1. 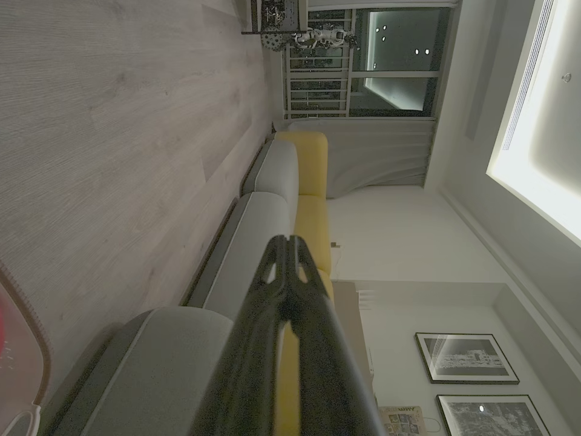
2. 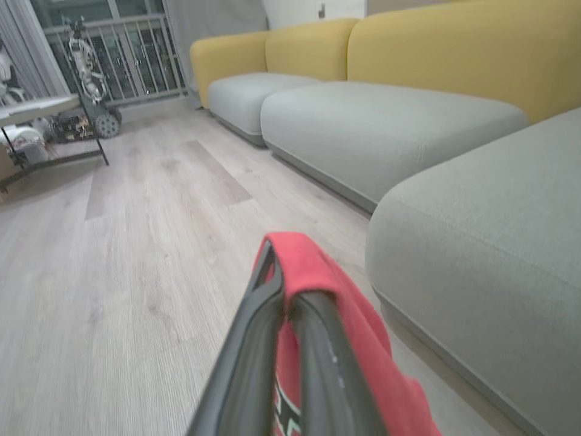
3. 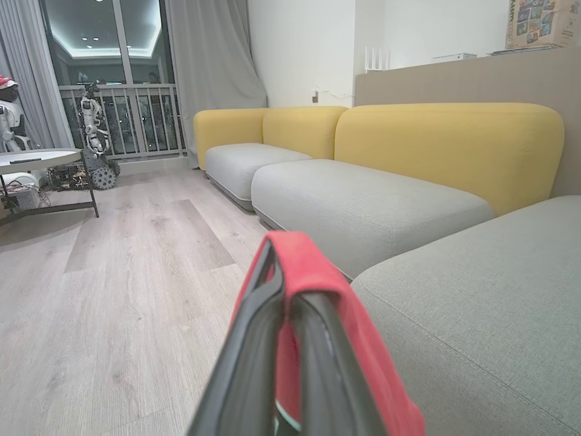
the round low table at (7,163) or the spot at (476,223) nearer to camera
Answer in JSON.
{"value": "spot at (476,223)"}
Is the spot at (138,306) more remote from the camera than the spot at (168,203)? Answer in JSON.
{"value": false}
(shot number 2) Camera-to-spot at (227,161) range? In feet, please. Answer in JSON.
{"value_ft": 6.0}
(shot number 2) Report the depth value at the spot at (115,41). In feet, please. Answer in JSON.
{"value_ft": 10.4}
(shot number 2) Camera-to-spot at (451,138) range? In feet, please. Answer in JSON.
{"value_ft": 2.7}
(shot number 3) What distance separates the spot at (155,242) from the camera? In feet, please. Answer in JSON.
{"value_ft": 5.5}
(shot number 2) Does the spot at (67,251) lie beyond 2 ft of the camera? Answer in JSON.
{"value": true}
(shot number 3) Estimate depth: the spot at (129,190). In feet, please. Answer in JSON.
{"value_ft": 9.0}
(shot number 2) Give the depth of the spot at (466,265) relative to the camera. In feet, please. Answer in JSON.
{"value_ft": 1.5}
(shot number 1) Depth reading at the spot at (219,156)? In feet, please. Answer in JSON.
{"value_ft": 5.4}
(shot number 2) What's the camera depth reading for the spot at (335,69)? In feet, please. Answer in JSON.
{"value_ft": 6.2}
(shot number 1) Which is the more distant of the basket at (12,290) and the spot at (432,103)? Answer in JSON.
{"value": "spot at (432,103)"}
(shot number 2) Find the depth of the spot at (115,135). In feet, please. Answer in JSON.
{"value_ft": 9.2}
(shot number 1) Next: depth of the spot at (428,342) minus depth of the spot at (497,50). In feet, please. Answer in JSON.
{"value_ft": -2.9}
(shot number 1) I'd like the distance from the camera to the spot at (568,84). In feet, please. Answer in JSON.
{"value_ft": 8.2}
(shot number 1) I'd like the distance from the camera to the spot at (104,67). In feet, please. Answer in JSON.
{"value_ft": 2.3}
